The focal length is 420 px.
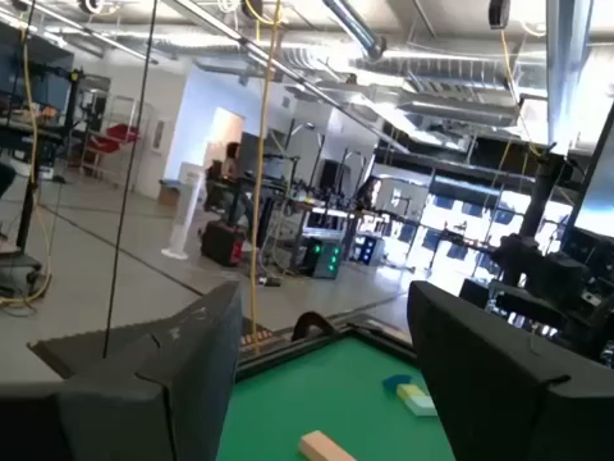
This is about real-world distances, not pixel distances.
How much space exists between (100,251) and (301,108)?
299.1 cm

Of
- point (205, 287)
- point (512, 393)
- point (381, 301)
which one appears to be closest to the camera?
point (512, 393)

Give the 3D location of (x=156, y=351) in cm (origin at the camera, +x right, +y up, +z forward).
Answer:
(-2.5, -2.0, 6.7)

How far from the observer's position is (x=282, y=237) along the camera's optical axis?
4.614 meters

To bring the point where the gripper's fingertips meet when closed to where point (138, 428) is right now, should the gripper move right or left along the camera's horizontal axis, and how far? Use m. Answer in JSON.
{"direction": "left", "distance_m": 0.025}

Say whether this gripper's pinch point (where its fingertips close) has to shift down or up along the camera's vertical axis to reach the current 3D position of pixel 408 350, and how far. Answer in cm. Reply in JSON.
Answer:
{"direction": "down", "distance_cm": 20.9}

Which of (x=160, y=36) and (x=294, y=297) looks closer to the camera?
(x=294, y=297)

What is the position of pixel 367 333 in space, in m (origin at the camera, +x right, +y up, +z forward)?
(0.119, -0.204, 0.823)

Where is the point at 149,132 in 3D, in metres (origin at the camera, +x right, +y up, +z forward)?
(-2.159, 1.334, 5.555)

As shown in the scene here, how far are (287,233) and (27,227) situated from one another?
8.336 ft

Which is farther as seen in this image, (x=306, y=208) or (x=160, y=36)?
(x=160, y=36)

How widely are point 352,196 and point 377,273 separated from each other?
1.007 meters

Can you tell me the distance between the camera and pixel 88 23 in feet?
16.702

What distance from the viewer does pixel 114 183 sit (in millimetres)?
5342

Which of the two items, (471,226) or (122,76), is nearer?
(471,226)

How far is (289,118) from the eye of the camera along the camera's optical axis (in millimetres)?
5271

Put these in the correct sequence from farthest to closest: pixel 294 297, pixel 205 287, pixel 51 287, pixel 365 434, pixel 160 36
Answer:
pixel 160 36 → pixel 294 297 → pixel 205 287 → pixel 51 287 → pixel 365 434

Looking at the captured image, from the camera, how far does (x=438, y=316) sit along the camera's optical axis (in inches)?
3.53

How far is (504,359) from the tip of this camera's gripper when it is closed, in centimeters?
5.0

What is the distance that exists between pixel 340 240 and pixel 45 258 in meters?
2.952

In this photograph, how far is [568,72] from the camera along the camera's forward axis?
288.9 centimetres

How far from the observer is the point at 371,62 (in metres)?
4.291

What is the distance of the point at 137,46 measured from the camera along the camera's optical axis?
5.143 m

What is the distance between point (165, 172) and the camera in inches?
216.90

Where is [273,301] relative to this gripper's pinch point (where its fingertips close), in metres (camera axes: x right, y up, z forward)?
(-0.304, -0.595, 3.472)

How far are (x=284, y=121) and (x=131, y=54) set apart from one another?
2.096 m

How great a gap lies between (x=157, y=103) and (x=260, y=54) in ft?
5.202
